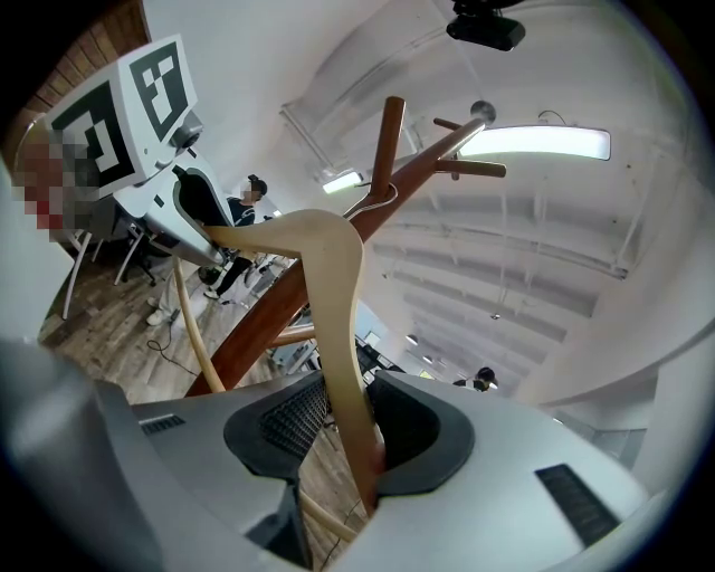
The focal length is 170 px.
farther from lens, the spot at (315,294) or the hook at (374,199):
hook at (374,199)
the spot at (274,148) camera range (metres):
2.72
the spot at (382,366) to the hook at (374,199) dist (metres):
2.72
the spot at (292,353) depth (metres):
2.31
